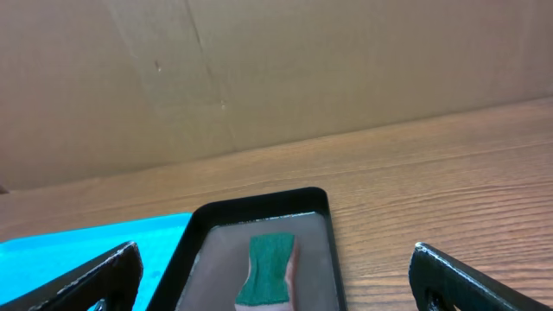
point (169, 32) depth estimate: 21.1 in
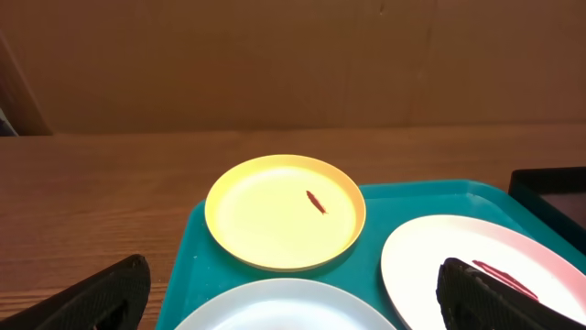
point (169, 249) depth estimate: 12.9 in
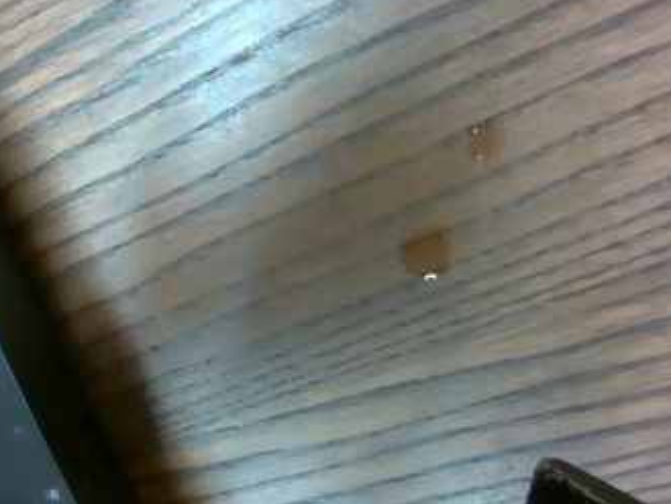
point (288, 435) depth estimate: 7.5 in
